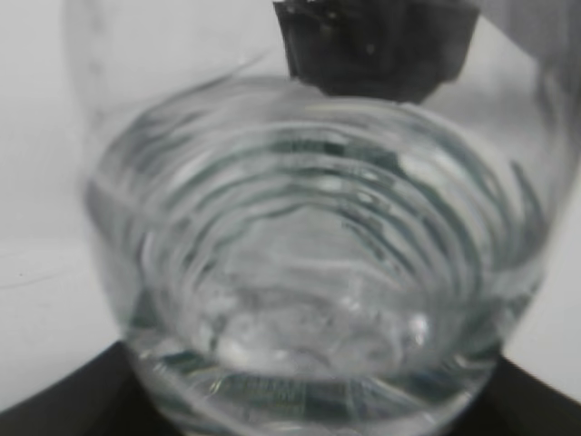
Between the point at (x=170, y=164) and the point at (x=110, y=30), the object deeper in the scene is the point at (x=110, y=30).
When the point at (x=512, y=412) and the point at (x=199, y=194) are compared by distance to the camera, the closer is the point at (x=512, y=412).
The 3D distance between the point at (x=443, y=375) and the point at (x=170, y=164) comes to 20.4 centimeters.
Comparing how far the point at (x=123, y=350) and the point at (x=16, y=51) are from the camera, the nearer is the point at (x=123, y=350).
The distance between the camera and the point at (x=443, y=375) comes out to 8.7 centimeters.
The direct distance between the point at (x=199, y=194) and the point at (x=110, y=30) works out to 14.7 centimeters.
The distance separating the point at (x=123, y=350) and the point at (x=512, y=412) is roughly 6.8 centimeters.
